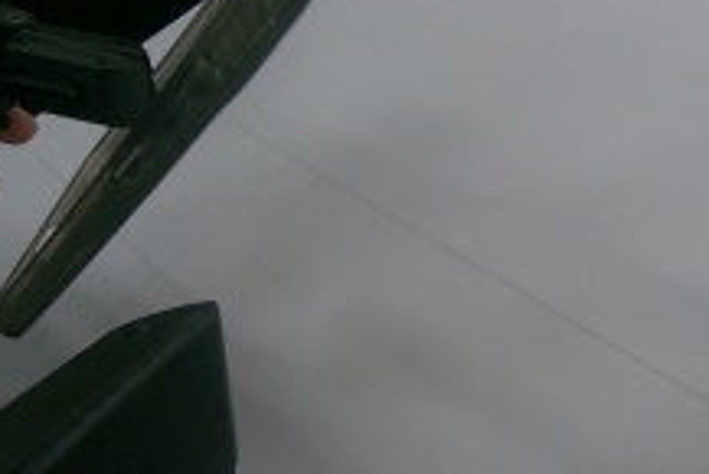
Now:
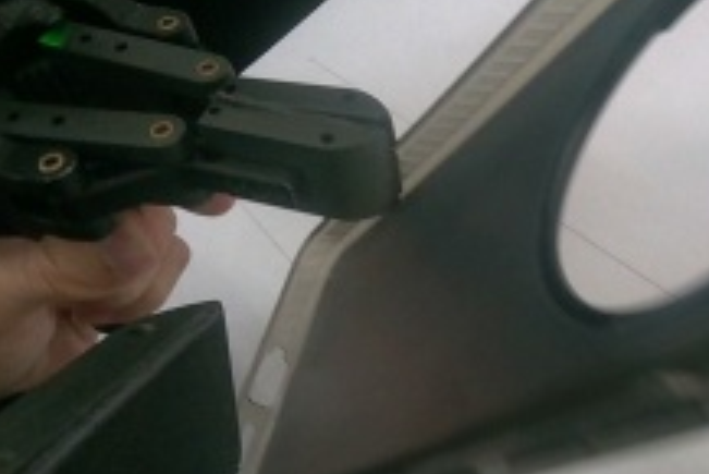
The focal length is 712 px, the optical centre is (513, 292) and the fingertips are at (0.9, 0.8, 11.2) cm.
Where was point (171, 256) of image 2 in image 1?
out of view
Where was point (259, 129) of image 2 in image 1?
[51, 53]
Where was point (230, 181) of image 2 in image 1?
[28, 89]
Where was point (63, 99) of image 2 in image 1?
out of view
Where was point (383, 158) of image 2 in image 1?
[142, 79]
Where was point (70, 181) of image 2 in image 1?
out of view
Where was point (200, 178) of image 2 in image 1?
[5, 86]
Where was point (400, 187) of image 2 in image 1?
[153, 99]
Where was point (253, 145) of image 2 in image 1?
[46, 65]
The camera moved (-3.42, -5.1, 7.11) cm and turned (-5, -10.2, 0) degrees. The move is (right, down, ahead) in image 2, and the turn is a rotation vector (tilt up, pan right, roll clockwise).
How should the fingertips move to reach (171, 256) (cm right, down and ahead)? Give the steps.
Same point in image 1: out of view, so can't triangulate
Depth by eye ≈ 22.7 cm
Right of the camera = (x - centre x) * depth / focal length = (171 - 513) * 22.7 / 712 = -10.9 cm
Down from the camera = (y - centre y) * depth / focal length = (256 - 292) * 22.7 / 712 = -1.1 cm
Offset = (right, down, depth) - fingertips = (-10.9, -1.1, 22.7) - (0.9, 0.8, 11.2) = (-11.8, -1.9, 11.5) cm
Between the fingers? no
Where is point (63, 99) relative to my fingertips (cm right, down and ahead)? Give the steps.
Same point in image 1: out of view, so can't triangulate
Depth by eye ≈ 16.2 cm
Right of the camera = (x - centre x) * depth / focal length = (63 - 513) * 16.2 / 712 = -10.2 cm
Down from the camera = (y - centre y) * depth / focal length = (99 - 292) * 16.2 / 712 = -4.4 cm
Offset = (right, down, depth) - fingertips = (-10.2, -4.4, 16.2) - (0.9, 0.8, 11.2) = (-11.1, -5.2, 5.0) cm
Between the fingers? no
